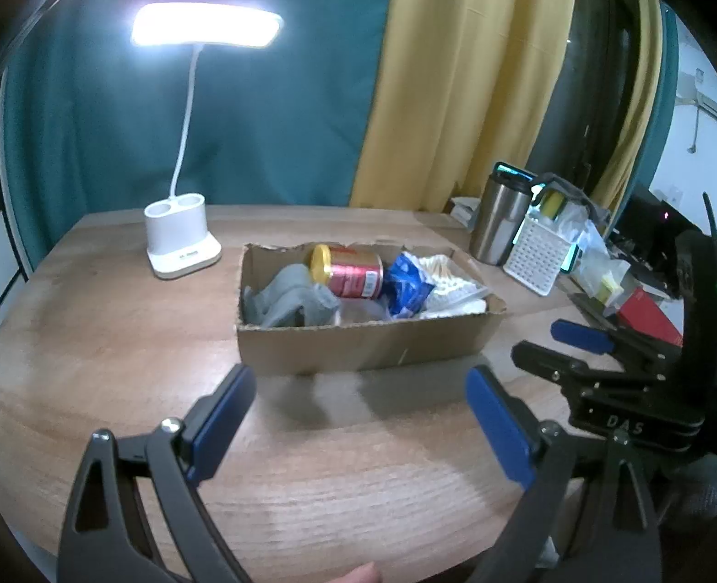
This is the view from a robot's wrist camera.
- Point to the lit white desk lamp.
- (183,244)
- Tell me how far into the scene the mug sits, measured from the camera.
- roughly 423mm
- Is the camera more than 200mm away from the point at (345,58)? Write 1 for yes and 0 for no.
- 1
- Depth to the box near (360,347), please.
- roughly 228mm
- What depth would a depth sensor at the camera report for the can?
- roughly 263mm
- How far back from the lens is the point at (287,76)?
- roughly 352mm
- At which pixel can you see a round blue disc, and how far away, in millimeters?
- I can't tell, because I don't see any round blue disc.
